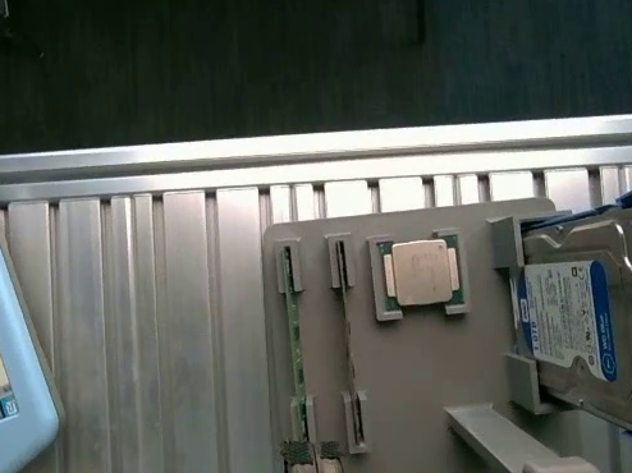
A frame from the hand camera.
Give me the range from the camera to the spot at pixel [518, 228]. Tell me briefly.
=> Estimated at 327 millimetres.
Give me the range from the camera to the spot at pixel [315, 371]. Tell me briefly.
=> Estimated at 352 millimetres.
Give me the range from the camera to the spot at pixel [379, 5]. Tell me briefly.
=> Estimated at 1297 millimetres.
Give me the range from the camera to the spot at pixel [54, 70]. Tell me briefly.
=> Estimated at 1243 millimetres.
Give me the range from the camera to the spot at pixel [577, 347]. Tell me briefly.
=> Estimated at 273 millimetres.
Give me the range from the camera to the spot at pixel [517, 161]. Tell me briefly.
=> Estimated at 378 millimetres.
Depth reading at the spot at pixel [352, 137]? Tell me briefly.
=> Approximately 377 millimetres.
